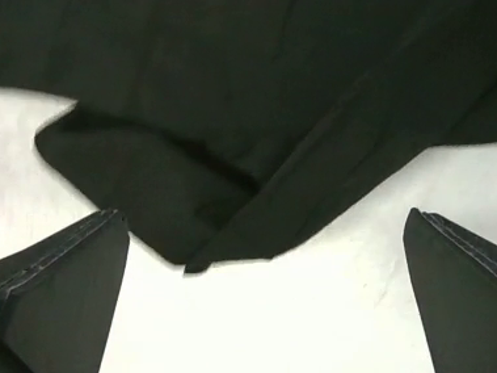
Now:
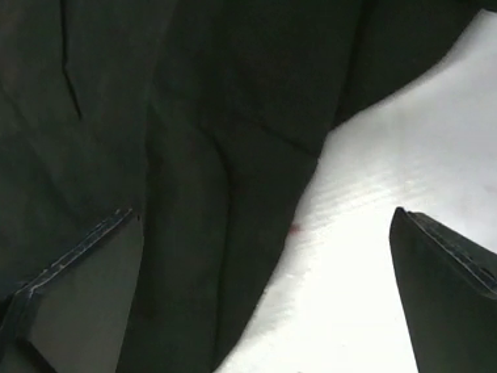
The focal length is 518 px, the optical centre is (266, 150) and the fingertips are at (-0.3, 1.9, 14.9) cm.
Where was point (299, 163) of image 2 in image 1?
[402, 157]
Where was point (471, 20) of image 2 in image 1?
out of view
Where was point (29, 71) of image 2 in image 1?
[258, 10]
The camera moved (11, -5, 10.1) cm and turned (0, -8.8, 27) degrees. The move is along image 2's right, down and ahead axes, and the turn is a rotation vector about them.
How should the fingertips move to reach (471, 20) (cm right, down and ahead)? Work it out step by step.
Same point in image 1: out of view, so can't triangulate
Depth by eye ≈ 22.1 cm
Right of the camera = (x − centre x) × depth ÷ focal length = (471 − 266) × 22.1 ÷ 518 = 8.7 cm
Down from the camera = (y − centre y) × depth ÷ focal length = (20 − 150) × 22.1 ÷ 518 = -5.5 cm
Offset = (right, down, depth) − fingertips = (8.7, -5.5, 22.1) − (-0.3, 1.9, 14.9) = (9.0, -7.4, 7.2) cm
Between the fingers? no
